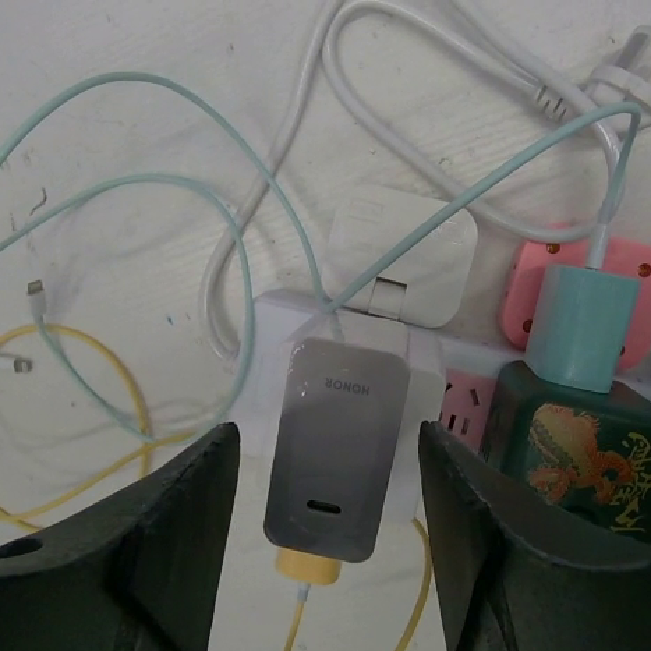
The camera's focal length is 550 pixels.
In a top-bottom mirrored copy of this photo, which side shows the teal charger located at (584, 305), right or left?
right
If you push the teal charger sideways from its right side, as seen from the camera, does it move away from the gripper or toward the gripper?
toward the gripper
